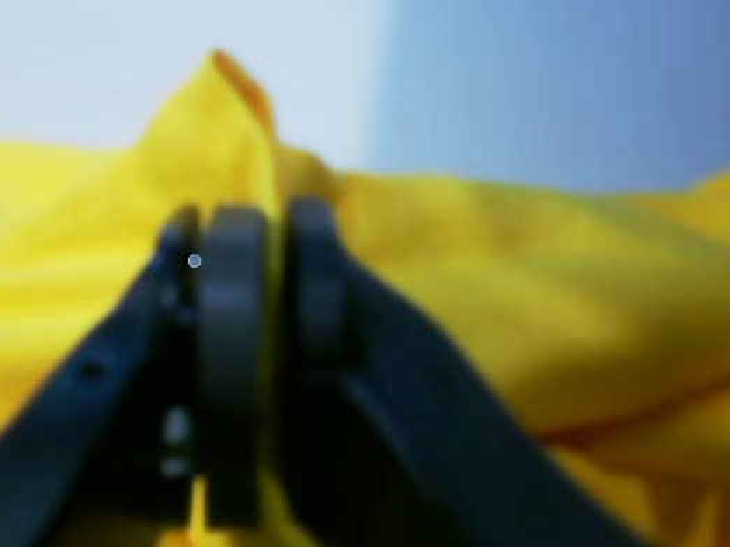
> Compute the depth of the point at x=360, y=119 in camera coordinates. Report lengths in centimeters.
26 centimeters
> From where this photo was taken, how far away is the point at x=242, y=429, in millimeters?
92 millimeters
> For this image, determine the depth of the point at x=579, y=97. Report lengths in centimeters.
26 centimeters
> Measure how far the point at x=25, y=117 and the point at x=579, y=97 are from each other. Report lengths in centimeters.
19 centimeters
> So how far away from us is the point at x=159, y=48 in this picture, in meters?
0.27 meters
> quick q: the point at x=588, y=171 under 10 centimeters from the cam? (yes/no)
No
